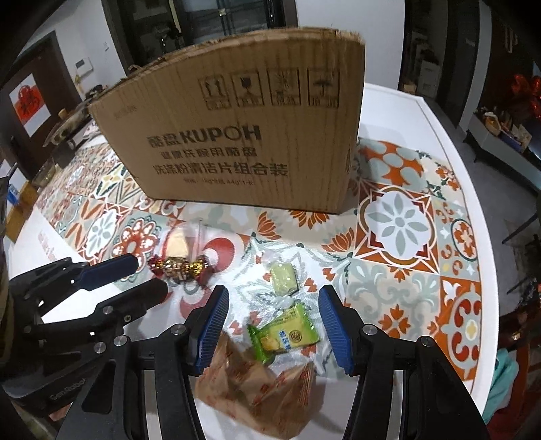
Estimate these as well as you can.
Q1. Give me the depth of the surface at (271, 58).
a: 3.1 inches
b: 1.4 inches
c: 6.6 inches
d: 0.7 inches
A1. a

Q2. Give me the depth of the pale green wrapped sweet at (283, 277).
a: 6.2 inches
b: 2.7 inches
c: 4.1 inches
d: 1.8 inches
A2. a

Q3. Give me the depth of the brown paper packet at (263, 395).
a: 1.7 inches
b: 7.3 inches
c: 15.2 inches
d: 3.5 inches
A3. d

Q4. Give me the depth of the surface at (284, 375).
a: 2.3 inches
b: 3.9 inches
A4. b

Q5. Give me the depth of the surface at (207, 401).
a: 7.4 inches
b: 1.9 inches
c: 1.0 inches
d: 3.8 inches
A5. d

Q6. Give me the depth of the foil candy at (179, 266).
a: 6.5 inches
b: 0.8 inches
c: 1.6 inches
d: 3.3 inches
A6. a

Q7. In this image, is the green snack packet at (283, 333) over 10 inches away from the camera?
a: No
b: Yes
A7. a

Q8. Between the surface at (174, 235) and the surface at (169, 317), which is nearer the lens?
a: the surface at (174, 235)
b: the surface at (169, 317)
A8. b

